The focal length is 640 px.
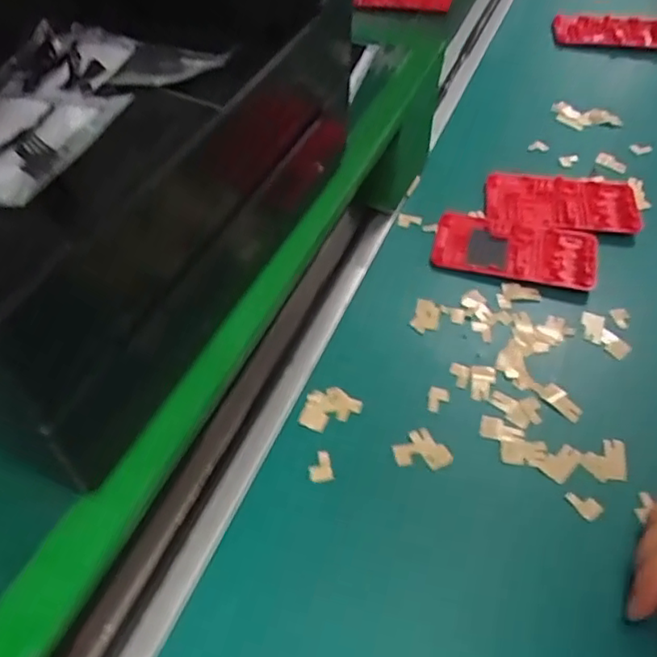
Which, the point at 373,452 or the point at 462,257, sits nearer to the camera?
the point at 373,452

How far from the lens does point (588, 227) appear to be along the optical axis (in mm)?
507

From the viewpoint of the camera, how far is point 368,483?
407 millimetres

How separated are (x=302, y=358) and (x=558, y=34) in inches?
19.45

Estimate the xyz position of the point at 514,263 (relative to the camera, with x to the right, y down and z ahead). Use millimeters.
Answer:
(140, -49, 483)

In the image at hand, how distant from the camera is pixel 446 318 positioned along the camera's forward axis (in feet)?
1.511

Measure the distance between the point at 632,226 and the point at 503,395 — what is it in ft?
0.638

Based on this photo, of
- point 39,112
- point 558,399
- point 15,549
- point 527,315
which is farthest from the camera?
point 527,315

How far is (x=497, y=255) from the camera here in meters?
0.484

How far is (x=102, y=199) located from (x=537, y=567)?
12.74 inches

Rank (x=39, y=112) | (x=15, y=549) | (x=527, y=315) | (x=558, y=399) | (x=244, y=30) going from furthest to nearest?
(x=527, y=315), (x=558, y=399), (x=244, y=30), (x=39, y=112), (x=15, y=549)

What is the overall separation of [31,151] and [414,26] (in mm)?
603

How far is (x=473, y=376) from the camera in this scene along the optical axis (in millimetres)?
428

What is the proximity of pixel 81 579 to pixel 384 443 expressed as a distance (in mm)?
203

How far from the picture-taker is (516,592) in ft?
1.296

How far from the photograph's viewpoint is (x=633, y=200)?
1.711ft

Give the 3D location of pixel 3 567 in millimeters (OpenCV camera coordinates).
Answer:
(-124, 91, 245)

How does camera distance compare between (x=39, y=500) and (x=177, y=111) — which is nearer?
(x=39, y=500)

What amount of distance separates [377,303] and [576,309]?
0.145 meters

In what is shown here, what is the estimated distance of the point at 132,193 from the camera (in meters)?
0.292

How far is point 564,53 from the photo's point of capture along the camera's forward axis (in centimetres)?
68.1

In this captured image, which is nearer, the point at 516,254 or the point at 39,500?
the point at 39,500

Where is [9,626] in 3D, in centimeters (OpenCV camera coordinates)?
(-11.6, 10.9, 23.4)
